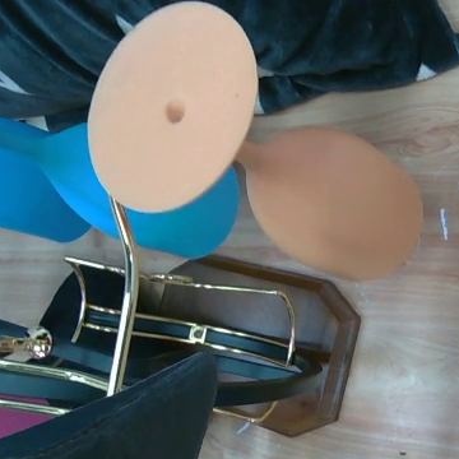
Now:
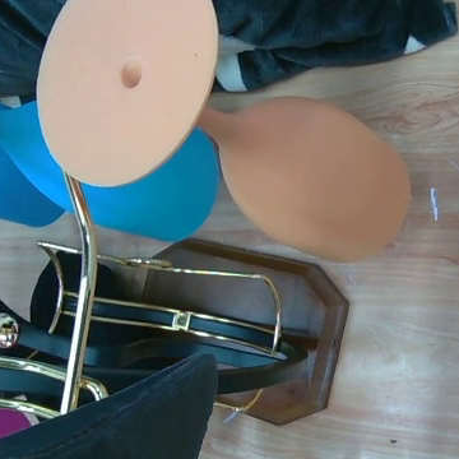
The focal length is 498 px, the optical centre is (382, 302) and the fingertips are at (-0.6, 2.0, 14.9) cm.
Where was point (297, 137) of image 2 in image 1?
[319, 164]
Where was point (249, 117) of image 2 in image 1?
[275, 146]
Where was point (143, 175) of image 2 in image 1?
[186, 202]
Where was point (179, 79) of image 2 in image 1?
[221, 117]
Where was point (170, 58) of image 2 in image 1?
[212, 97]
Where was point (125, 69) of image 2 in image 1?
[170, 106]
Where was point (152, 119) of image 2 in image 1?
[194, 152]
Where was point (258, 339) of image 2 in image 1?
[272, 353]
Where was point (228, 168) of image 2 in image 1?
[254, 192]
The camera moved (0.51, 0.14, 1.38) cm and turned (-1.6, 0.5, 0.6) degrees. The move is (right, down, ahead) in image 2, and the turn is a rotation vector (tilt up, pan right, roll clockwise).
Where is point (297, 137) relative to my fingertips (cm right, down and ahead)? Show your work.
In image 1: (319, 164)
Lens distortion: small
Without the rotation = (319, 164) rotated by (1.6, -0.5, -0.6) degrees = (313, 149)
Disparity in x = 313 - 297 = 16 px
Pixels from centre = 313 - 382 = -69 px
Depth = (focal length * move right - pixels from centre * move ahead) / disparity = (498 * 0.51 - (-69) * 1.38) / 16 = (253.98 - (-95.22)) / 16 = 349.2 / 16 = 21.8 cm
Right of the camera = (x - centre x) * depth / focal length = (297 - 382) * 21.8 / 498 = -3.7 cm
Down from the camera = (y - centre y) * depth / focal length = (137 - 302) * 21.8 / 498 = -7.2 cm
Offset = (right, down, depth) - fingertips = (-3.7, -7.2, 21.8) - (-0.6, 2.0, 14.9) = (-3.1, -9.2, 6.9) cm
Between the fingers? no
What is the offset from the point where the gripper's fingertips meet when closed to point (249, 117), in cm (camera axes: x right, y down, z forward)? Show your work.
In image 1: (275, 146)
Lens distortion: small
Without the rotation = (275, 146) rotated by (1.6, -0.5, -0.6) degrees = (268, 131)
Disparity in x = 268 - 249 = 19 px
Pixels from centre = 268 - 382 = -114 px
Depth = (focal length * move right - pixels from centre * move ahead) / disparity = (498 * 0.51 - (-114) * 1.38) / 19 = (253.98 - (-157.32)) / 19 = 411.3 / 19 = 21.6 cm
Right of the camera = (x - centre x) * depth / focal length = (249 - 382) * 21.6 / 498 = -5.8 cm
Down from the camera = (y - centre y) * depth / focal length = (117 - 302) * 21.6 / 498 = -8.0 cm
Offset = (right, down, depth) - fingertips = (-5.8, -8.0, 21.6) - (-0.6, 2.0, 14.9) = (-5.2, -10.0, 6.7) cm
Between the fingers? no
